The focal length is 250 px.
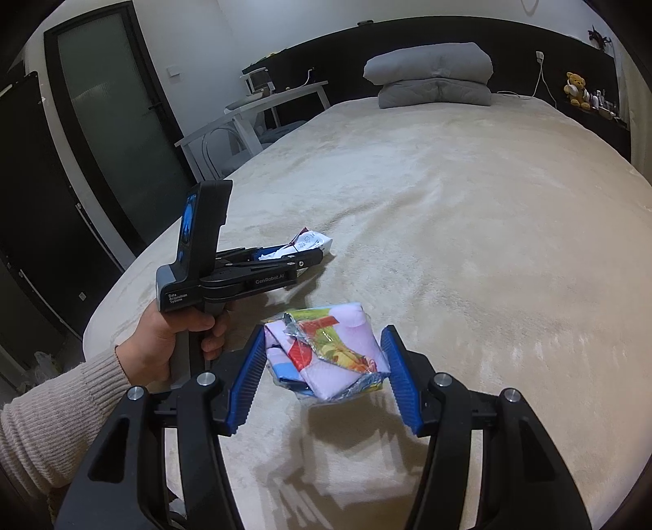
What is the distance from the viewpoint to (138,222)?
3.766 feet

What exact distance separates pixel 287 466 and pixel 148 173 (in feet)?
5.258

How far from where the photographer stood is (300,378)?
0.324 ft

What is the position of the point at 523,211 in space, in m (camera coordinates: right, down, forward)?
(0.276, -0.081, 0.256)

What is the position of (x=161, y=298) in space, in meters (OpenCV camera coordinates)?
(-0.128, 0.022, 0.168)

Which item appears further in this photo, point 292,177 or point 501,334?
point 292,177

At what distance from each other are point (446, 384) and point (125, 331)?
1.479 ft

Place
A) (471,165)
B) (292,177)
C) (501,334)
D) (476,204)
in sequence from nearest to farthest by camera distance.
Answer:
(501,334), (476,204), (471,165), (292,177)

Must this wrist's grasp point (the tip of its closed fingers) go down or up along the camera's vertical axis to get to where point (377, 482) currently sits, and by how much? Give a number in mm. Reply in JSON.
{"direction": "down", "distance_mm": 113}

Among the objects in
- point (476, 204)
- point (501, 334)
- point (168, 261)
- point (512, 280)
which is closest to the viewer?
point (501, 334)

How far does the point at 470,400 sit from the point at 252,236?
14.61 inches

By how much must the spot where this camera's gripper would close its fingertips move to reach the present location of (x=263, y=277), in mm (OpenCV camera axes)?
(-52, -31, 80)

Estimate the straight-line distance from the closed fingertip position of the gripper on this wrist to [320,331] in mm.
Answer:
17

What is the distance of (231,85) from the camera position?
1.512m

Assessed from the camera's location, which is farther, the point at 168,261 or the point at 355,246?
the point at 168,261

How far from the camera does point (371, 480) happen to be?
12.9 centimetres

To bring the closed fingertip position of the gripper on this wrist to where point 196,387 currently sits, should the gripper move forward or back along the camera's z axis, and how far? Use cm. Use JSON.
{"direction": "back", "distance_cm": 5.9}

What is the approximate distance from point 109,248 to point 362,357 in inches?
53.99

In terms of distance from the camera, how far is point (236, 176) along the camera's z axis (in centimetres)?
75.3

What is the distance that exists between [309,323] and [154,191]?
1572 mm

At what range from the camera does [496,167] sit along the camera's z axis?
353mm

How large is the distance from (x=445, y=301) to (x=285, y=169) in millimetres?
564

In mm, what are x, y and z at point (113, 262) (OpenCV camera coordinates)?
(-1010, -37, 892)

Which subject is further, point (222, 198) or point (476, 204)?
point (476, 204)

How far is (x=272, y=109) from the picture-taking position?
5.735 ft

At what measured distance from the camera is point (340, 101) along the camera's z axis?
155.6 cm

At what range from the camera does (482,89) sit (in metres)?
0.802
